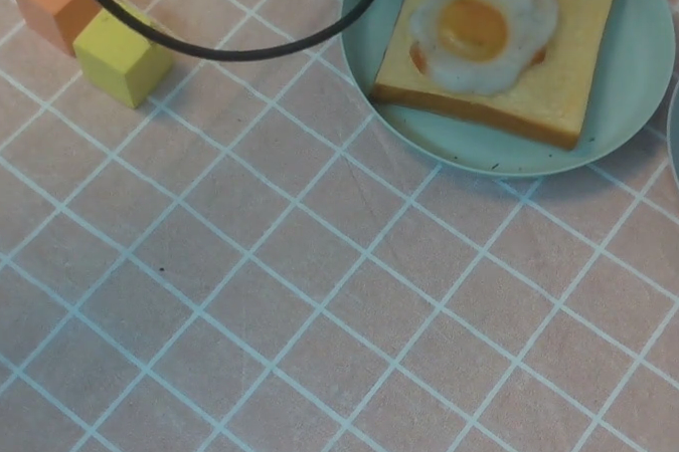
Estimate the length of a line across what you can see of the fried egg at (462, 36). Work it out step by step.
True size ≈ 7.5 cm
Edge pixels: (411, 35), (549, 38)
Apparent size = √((549 − 411)² + (38 − 35)²) = 138 px
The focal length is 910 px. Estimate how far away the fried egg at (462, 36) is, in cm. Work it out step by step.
Distance = focal length × true size ÷ apparent size = 910 × 7.5 ÷ 138 = 49.5 cm
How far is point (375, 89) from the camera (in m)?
0.506
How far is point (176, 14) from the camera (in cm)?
53.3
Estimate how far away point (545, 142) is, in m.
0.503
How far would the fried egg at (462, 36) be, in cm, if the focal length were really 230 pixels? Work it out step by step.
Distance = focal length × true size ÷ apparent size = 230 × 7.5 ÷ 138 = 12.5 cm
